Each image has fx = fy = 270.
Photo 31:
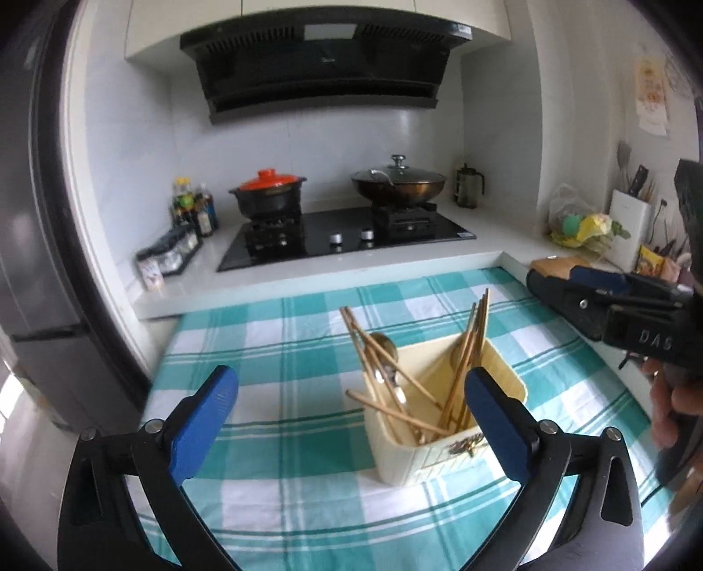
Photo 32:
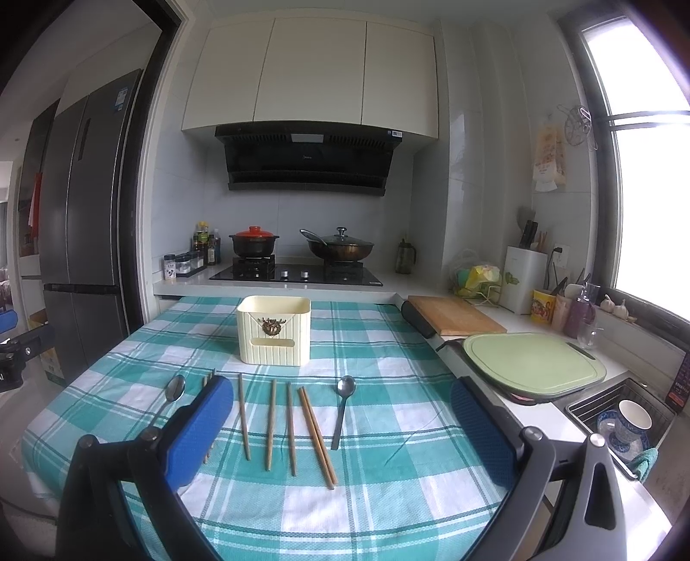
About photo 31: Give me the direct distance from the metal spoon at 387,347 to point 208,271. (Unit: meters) approximately 0.58 meters
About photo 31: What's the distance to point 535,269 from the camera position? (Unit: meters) approximately 0.56 meters
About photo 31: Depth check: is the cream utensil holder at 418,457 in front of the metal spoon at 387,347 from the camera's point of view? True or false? true
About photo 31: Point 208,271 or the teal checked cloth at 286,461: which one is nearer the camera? the teal checked cloth at 286,461
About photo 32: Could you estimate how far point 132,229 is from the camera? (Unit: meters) approximately 0.79 meters
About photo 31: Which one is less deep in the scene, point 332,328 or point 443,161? point 332,328
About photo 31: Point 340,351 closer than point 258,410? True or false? false
